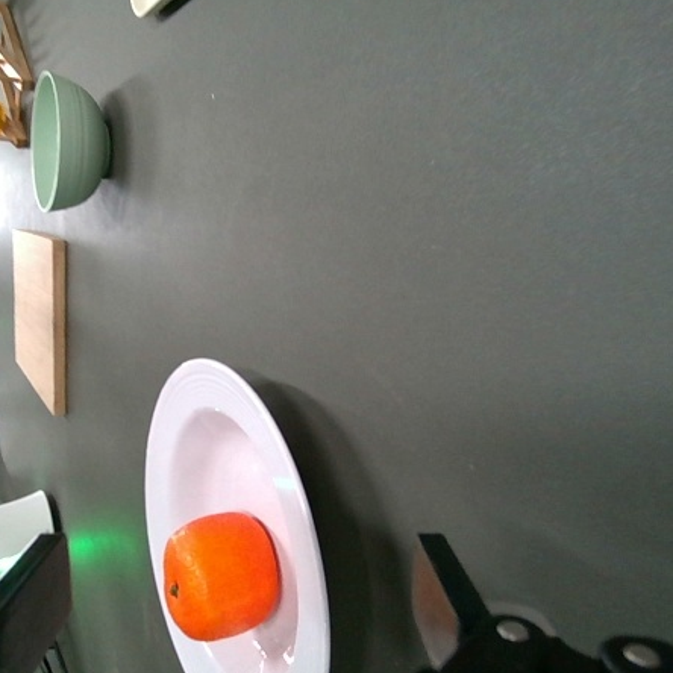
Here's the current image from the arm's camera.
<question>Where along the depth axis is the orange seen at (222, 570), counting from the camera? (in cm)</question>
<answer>The orange seen at (222, 570) sits about 30.3 cm away.</answer>
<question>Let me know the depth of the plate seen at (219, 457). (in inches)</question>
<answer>14.8 in, roughly.</answer>
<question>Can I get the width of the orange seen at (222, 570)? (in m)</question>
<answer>0.066 m</answer>
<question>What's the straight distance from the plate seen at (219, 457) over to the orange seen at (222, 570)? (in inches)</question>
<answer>About 3.4 in apart.</answer>
